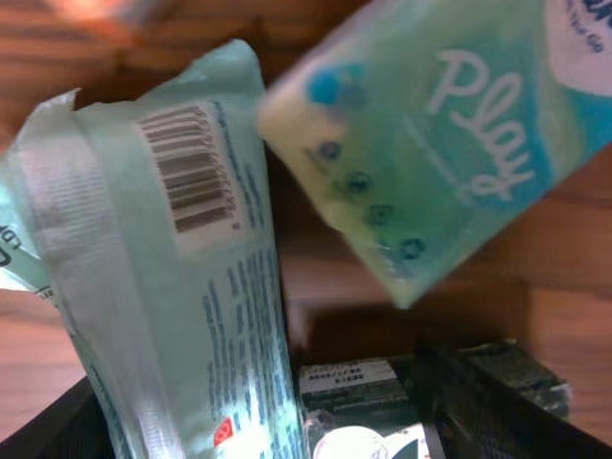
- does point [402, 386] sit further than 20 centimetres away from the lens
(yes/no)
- No
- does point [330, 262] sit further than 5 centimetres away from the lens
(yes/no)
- Yes
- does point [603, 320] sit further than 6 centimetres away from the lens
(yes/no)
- Yes
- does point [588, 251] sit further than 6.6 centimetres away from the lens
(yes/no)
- Yes
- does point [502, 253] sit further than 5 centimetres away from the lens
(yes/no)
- Yes
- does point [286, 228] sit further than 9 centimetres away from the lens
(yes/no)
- Yes
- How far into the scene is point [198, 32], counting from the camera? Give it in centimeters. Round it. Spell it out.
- Nine centimetres
